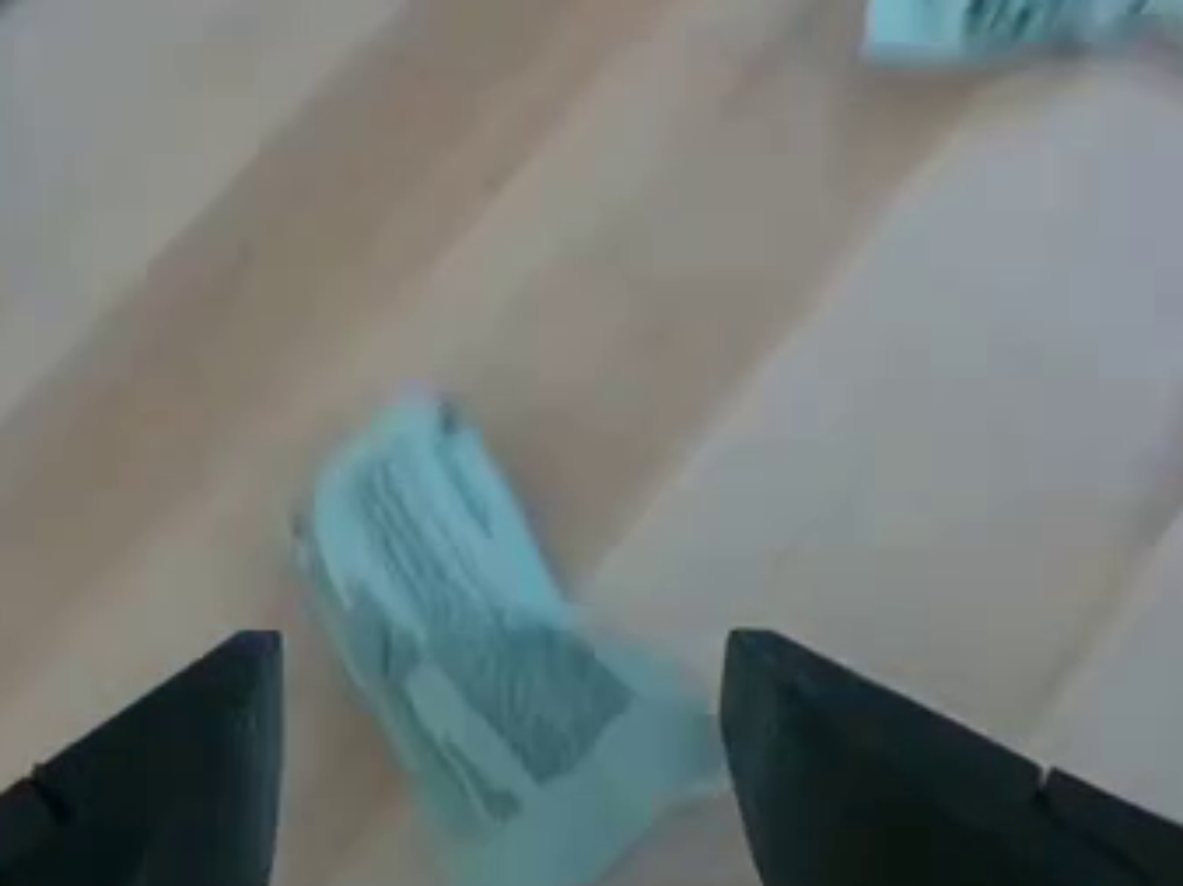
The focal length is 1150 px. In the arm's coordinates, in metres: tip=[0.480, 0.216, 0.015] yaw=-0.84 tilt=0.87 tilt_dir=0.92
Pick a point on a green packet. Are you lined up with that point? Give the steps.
Green packet: pixel (547, 730)
Spot straight below the gripper: (543, 715)
Gap right in the picture ≈ 0.000 m
Gap up in the picture ≈ -0.001 m
Picture right, in the arm's axes = (cos(yaw), sin(yaw)) = (cos(-0.84), sin(-0.84)) = (0.667, -0.745)
Picture up, in the arm's axes = (-sin(yaw), cos(yaw)) = (0.745, 0.667)
Move = gap right × picture right + gap up × picture up = 0.000 × (0.667, -0.745) + (-0.001) × (0.745, 0.667) = (-0.001, -0.001) m
Target = tip + move = (0.480, 0.216) + (-0.001, -0.001) = (0.479, 0.215) m
Distance to move = √((-0.001)² + (-0.001)²) = 0.001 m
Lined up (within 0.02 m)? 0.001 < 0.02, so yes
